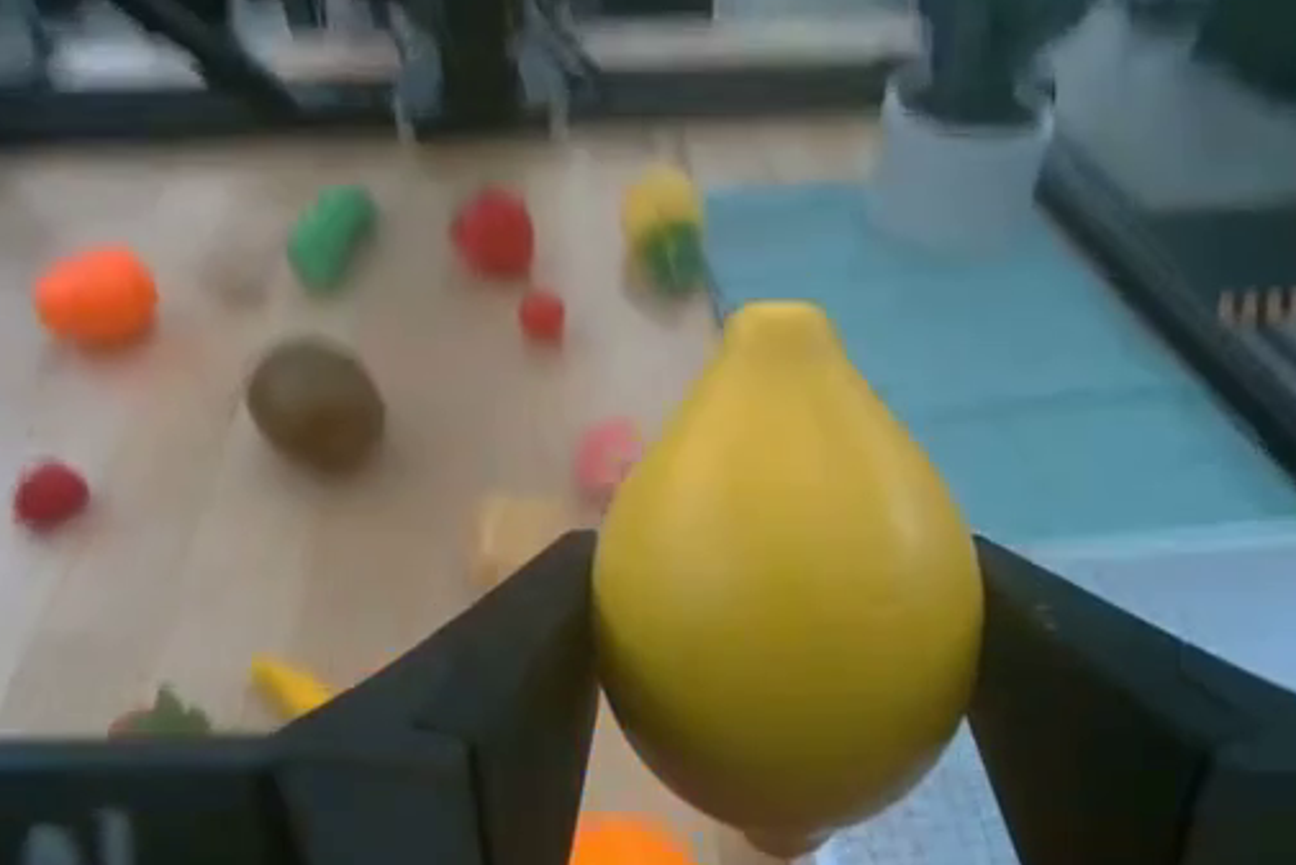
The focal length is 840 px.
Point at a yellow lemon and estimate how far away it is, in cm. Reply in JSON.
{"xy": [789, 607], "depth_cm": 8.1}
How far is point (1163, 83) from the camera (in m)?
2.81
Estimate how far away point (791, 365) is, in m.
0.09
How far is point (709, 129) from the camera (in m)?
0.62
